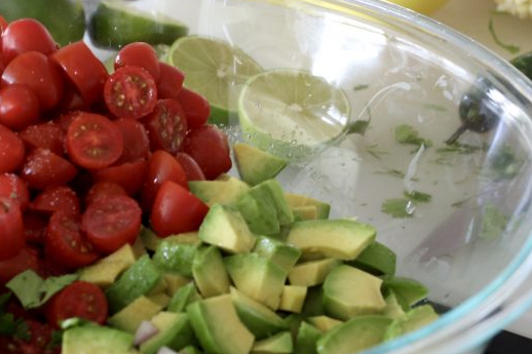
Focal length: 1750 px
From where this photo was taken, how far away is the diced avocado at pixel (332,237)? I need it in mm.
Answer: Maybe 638 mm.
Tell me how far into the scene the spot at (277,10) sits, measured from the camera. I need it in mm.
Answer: It's roughly 743 mm from the lens.
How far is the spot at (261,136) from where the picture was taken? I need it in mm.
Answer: Estimated at 734 mm.
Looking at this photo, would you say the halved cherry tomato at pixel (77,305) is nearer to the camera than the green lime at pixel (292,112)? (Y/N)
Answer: Y
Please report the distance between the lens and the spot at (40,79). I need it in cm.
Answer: Roughly 64.9 cm.
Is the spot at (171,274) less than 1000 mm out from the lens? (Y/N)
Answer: Y
